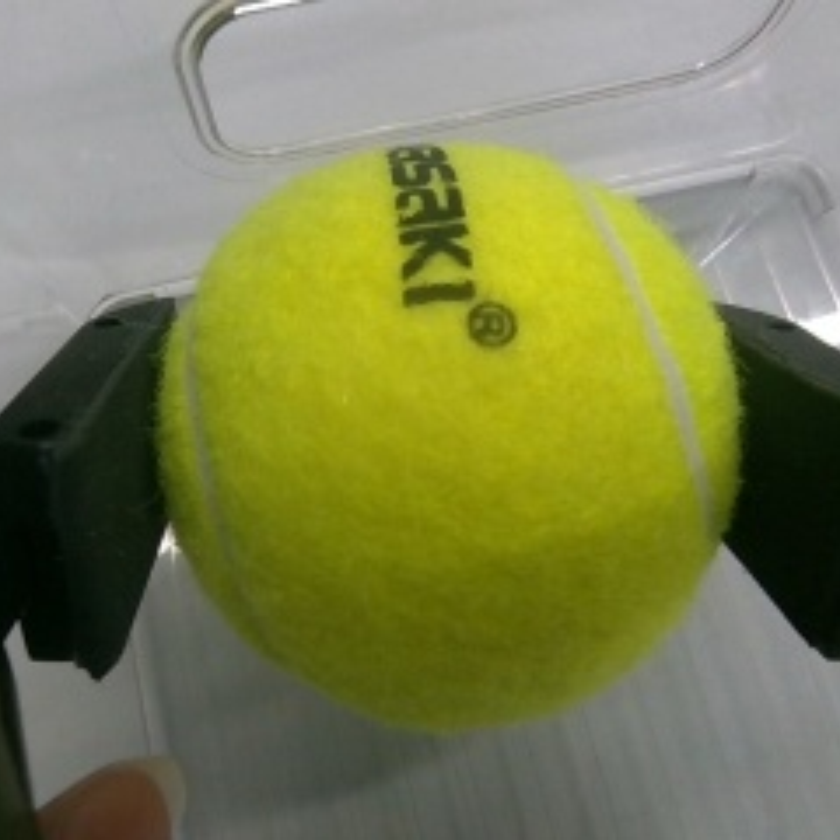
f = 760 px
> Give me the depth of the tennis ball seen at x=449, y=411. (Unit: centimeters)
7.3 cm.
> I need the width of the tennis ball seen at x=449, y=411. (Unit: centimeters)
6.5 cm.
